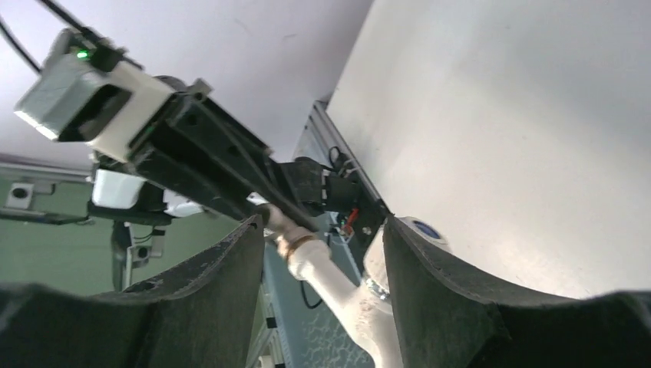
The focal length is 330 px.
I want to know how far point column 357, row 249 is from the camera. 57.7 cm
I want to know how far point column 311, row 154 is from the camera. 79.9 cm
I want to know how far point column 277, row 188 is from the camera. 25.2 cm
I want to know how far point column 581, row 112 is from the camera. 30.0 cm
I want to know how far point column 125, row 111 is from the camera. 20.4 cm
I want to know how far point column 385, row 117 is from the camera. 56.2 cm
